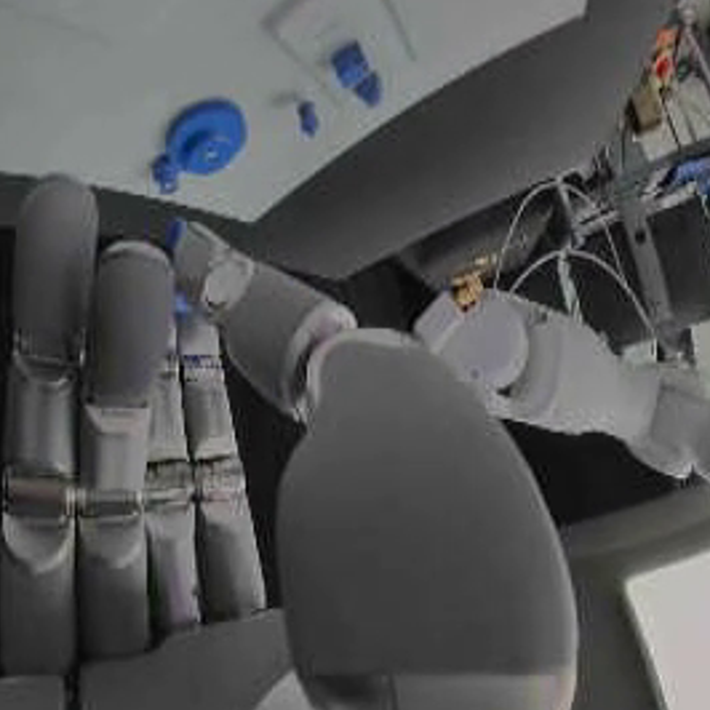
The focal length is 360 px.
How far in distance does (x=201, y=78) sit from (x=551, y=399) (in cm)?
41.5

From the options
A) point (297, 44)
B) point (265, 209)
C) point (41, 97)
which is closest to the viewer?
point (41, 97)

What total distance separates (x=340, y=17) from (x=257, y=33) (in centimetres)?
5.4

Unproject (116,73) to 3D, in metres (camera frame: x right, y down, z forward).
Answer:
(-0.128, -0.139, 0.156)

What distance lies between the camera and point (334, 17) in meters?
0.199

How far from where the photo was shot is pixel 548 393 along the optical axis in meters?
0.393

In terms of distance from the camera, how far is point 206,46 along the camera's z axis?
0.178m

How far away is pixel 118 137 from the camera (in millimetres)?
199

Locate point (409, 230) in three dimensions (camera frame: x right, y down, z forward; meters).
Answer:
(0.109, -0.190, 0.688)

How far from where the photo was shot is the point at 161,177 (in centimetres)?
23.6

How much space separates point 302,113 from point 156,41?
0.119 metres

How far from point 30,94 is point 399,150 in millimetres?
360

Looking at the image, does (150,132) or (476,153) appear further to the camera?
(476,153)

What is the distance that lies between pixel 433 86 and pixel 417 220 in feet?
1.114

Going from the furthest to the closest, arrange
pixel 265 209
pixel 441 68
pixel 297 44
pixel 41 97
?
1. pixel 265 209
2. pixel 441 68
3. pixel 297 44
4. pixel 41 97

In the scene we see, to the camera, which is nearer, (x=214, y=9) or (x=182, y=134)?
(x=214, y=9)

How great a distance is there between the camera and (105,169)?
0.707 ft

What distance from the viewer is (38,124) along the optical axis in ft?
0.480

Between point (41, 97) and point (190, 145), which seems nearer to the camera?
point (41, 97)

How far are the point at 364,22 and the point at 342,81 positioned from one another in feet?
0.119

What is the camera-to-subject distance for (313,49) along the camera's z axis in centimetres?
21.8

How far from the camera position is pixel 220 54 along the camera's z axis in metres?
0.188

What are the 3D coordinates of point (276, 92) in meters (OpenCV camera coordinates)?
(-0.050, -0.160, 0.243)
